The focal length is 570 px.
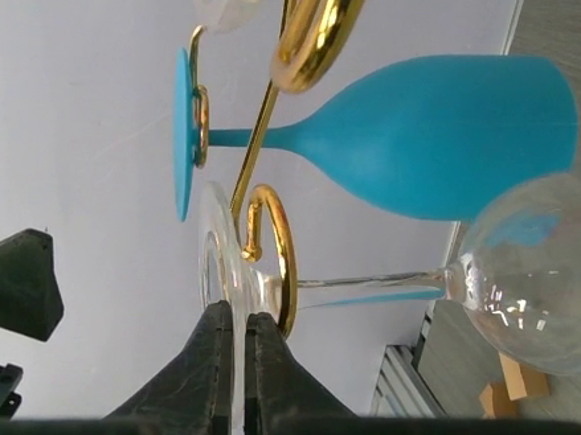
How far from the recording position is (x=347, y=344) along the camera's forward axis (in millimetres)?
789

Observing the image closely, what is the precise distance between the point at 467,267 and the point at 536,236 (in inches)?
0.82

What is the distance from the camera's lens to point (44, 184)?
1.936ft

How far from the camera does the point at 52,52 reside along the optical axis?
1.776 ft

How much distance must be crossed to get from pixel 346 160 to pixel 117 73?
389mm

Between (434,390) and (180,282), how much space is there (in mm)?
332

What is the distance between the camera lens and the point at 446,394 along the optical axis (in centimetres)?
66.4

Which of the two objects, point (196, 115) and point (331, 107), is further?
point (331, 107)

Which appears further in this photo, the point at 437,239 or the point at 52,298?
the point at 437,239

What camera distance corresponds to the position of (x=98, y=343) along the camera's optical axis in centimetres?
68.8

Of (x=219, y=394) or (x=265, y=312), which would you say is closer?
(x=219, y=394)

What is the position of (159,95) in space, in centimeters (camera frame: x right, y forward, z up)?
(-13.5, 58.4, 12.4)

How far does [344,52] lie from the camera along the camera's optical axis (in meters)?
0.61

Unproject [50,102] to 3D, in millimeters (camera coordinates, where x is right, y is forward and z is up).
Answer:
(-239, 560, 114)

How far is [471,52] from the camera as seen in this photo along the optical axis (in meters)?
0.63

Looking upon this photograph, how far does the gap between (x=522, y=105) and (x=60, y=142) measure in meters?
0.47

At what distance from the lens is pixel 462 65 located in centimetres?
26.1

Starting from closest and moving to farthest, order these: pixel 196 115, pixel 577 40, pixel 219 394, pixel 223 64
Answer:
1. pixel 219 394
2. pixel 196 115
3. pixel 577 40
4. pixel 223 64

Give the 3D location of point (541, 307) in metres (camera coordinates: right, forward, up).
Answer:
(0.070, 0.163, -0.025)

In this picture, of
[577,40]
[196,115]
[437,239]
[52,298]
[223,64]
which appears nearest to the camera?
[196,115]

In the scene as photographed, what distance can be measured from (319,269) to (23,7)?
0.43m

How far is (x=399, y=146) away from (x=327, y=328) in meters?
0.55

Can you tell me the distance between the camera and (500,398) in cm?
53.7
